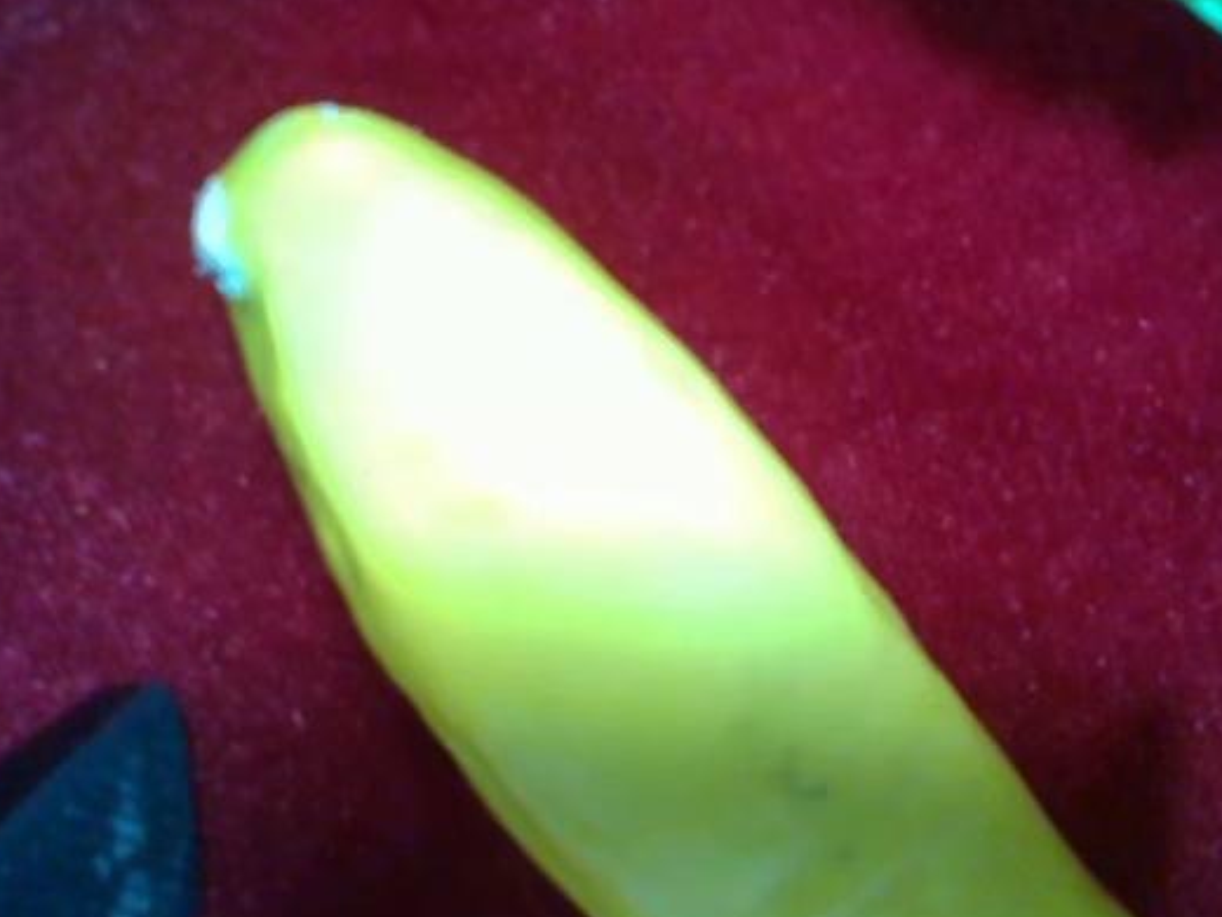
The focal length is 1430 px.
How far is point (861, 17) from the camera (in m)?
0.123
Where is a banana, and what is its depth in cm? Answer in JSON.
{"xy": [600, 584], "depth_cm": 9.3}
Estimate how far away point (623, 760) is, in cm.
9.5
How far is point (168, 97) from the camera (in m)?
0.111
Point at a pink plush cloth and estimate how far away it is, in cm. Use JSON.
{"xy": [1061, 278], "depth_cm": 13.3}
